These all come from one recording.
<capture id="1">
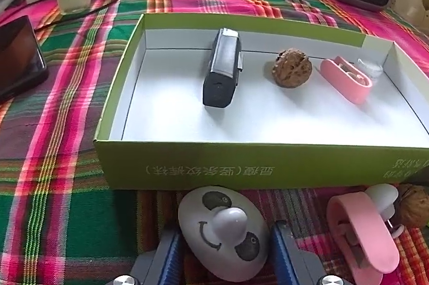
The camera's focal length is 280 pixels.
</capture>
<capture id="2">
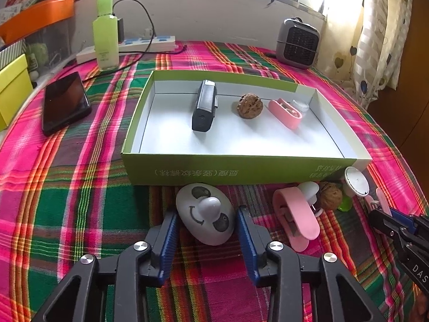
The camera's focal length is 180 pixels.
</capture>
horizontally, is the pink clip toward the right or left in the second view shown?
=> right
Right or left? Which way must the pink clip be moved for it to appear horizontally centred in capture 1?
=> left
